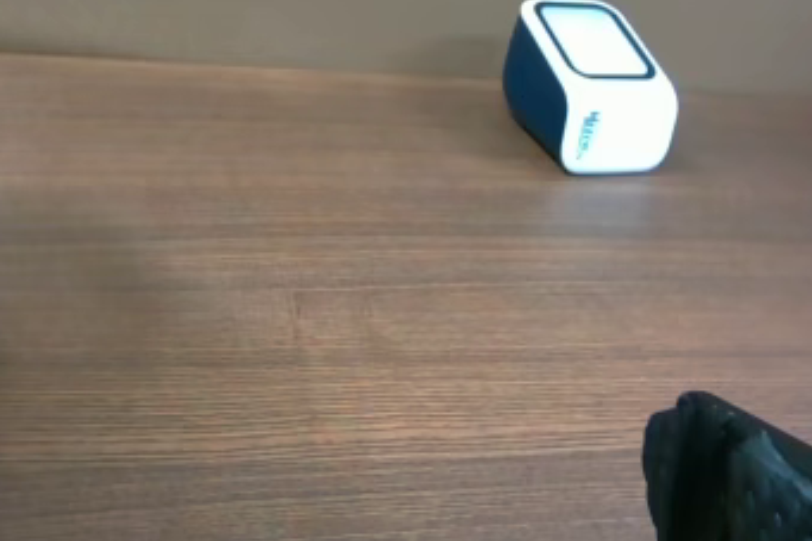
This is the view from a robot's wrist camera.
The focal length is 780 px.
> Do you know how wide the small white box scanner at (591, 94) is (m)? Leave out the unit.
0.116
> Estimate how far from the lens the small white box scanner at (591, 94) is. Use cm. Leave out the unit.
51.3
